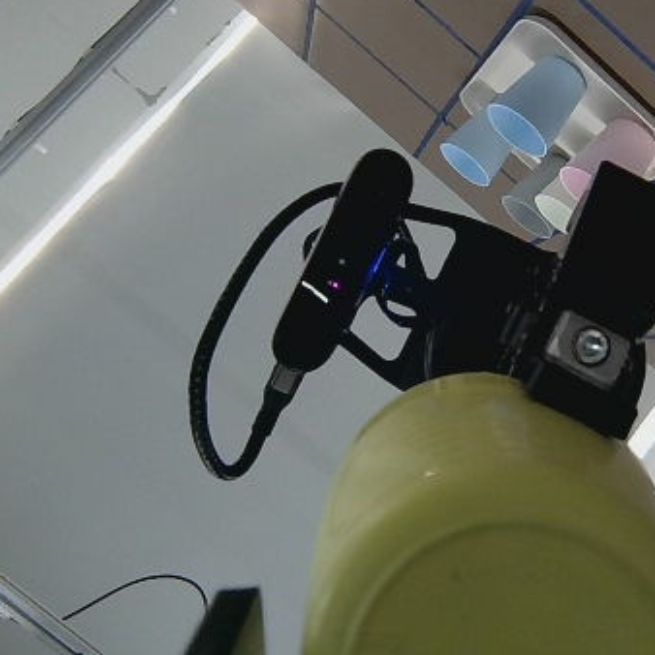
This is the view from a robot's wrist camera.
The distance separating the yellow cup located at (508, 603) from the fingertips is 1 inch.
